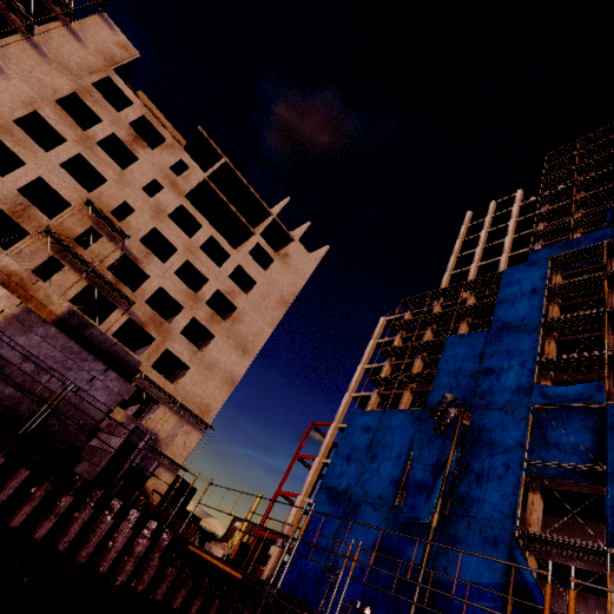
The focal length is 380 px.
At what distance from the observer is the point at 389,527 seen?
79.7 ft

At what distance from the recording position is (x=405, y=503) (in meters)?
24.3

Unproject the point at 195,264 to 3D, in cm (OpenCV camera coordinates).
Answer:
(-1089, -404, 3732)

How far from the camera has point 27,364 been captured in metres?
8.39

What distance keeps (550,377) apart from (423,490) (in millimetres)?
12408

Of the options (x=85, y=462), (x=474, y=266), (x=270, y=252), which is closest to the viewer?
(x=85, y=462)

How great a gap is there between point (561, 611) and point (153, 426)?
30.3 metres

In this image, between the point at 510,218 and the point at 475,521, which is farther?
the point at 510,218

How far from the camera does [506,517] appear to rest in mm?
20090

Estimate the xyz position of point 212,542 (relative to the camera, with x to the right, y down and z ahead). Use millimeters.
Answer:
(-11387, 28607, 44433)

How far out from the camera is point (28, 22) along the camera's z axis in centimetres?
3112

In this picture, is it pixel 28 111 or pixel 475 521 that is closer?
pixel 475 521

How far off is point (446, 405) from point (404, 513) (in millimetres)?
9173

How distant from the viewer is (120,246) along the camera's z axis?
33.2 m

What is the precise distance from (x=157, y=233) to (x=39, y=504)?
3298 cm

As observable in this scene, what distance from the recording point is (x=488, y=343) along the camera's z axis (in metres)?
30.6

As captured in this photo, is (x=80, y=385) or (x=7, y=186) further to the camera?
(x=7, y=186)

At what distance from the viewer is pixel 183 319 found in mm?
35232

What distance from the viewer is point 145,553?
8368mm

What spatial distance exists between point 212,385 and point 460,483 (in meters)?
22.6

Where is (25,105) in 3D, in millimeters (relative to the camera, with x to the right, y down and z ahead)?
(-22190, -15801, 31138)

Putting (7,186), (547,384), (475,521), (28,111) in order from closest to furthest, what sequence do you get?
(475,521) < (547,384) < (7,186) < (28,111)

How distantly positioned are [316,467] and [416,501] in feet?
45.9
